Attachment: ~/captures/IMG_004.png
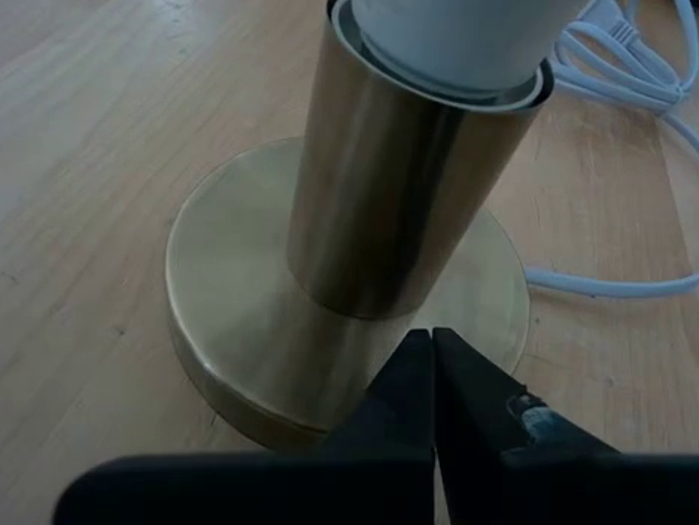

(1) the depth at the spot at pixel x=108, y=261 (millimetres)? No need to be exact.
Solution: 131 mm
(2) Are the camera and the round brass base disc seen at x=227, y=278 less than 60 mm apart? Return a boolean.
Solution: false
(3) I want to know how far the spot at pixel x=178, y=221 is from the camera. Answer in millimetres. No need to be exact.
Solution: 120 mm
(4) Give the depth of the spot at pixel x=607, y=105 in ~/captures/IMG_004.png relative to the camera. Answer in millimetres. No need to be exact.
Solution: 247 mm
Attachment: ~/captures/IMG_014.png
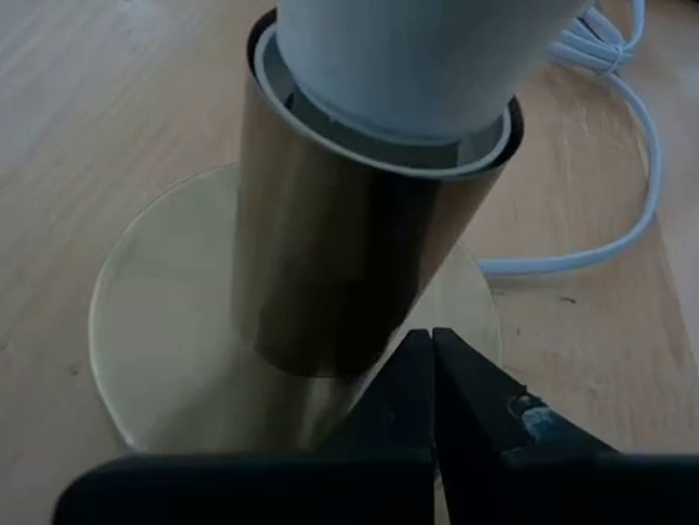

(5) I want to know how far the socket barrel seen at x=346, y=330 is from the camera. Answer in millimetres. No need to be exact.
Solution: 91 mm
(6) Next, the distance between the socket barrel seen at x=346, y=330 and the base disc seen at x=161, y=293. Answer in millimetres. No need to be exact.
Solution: 51 mm
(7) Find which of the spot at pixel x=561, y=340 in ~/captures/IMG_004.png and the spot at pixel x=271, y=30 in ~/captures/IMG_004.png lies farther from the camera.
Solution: the spot at pixel x=271, y=30 in ~/captures/IMG_004.png
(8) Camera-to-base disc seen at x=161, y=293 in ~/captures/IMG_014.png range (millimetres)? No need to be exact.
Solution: 117 mm
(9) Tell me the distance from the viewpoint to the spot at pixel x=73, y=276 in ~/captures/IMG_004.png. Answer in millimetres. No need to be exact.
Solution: 127 mm
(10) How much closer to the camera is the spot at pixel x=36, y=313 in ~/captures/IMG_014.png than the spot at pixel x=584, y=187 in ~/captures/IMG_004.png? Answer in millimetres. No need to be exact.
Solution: 80 mm
